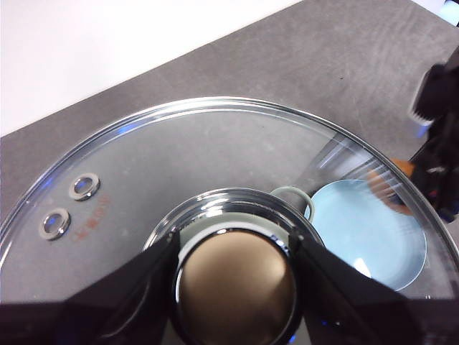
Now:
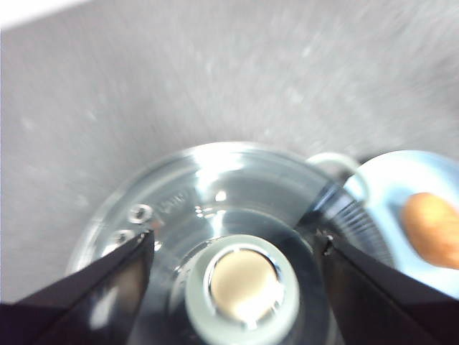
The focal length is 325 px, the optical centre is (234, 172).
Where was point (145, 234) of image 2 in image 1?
on the gripper
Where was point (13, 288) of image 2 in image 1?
hidden
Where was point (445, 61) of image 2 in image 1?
[379, 109]
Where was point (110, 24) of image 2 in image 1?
[131, 103]
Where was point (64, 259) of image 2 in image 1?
hidden
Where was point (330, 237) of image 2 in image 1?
on the gripper
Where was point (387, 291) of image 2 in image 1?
on the gripper
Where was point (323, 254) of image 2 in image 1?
on the gripper
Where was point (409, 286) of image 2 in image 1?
on the gripper
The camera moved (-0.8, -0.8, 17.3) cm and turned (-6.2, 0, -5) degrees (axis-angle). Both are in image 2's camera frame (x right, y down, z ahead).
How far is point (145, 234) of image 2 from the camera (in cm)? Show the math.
Same point in image 1: it moves with the camera, so can't triangulate
Depth by eye ≈ 12.4 cm
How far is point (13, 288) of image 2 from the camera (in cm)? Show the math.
Same point in image 1: hidden, so can't triangulate
Depth by eye ≈ 36.5 cm
